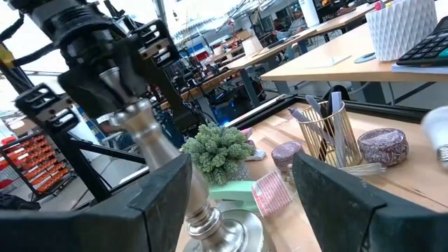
<question>how much further does the gripper need to advance to be level with the mottled purple disc at (383, 145)
(in cm) A rough figure will do. Number only.</question>
<answer>19</answer>
<question>Left or right: where is the mottled purple disc at (383, 145) relative to the jaws?</question>
<answer>right</answer>
